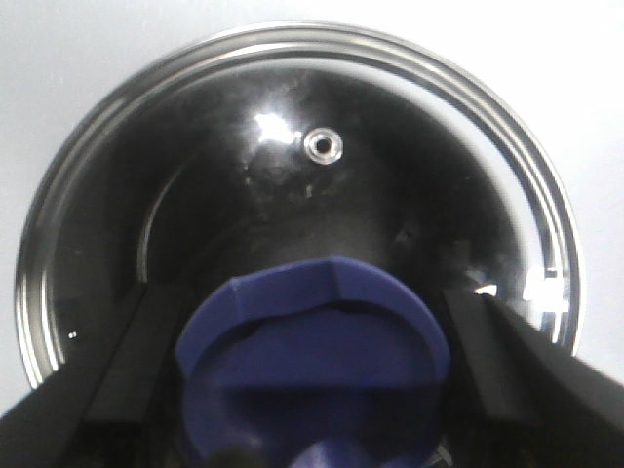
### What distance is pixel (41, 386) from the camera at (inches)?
2.9

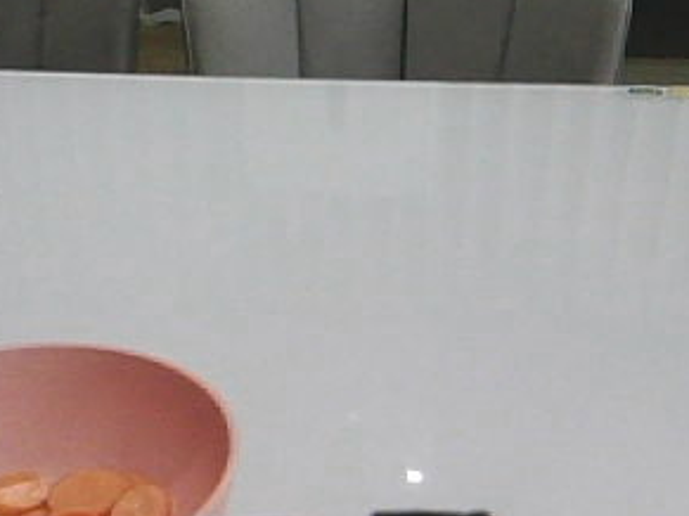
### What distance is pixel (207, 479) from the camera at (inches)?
15.0

